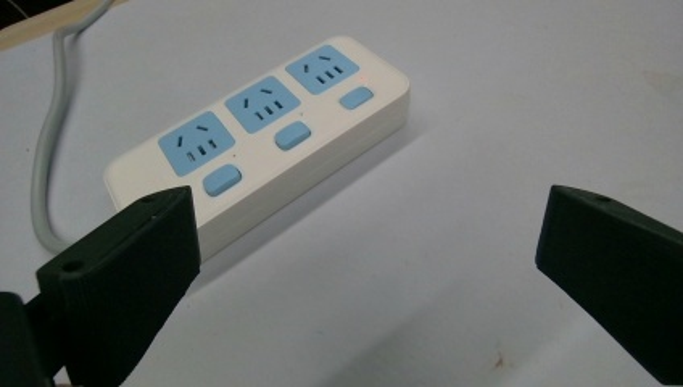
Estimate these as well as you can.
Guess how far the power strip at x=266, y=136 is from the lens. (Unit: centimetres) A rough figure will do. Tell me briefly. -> About 18 cm.
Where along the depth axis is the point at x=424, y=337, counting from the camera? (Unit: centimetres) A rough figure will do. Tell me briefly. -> Somewhere near 15 cm.
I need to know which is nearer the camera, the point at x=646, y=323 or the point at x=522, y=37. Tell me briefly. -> Closer: the point at x=646, y=323
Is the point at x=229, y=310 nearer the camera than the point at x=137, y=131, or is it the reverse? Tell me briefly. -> The point at x=229, y=310, it seems.
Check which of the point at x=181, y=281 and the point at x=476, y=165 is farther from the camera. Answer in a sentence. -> The more distant is the point at x=476, y=165.
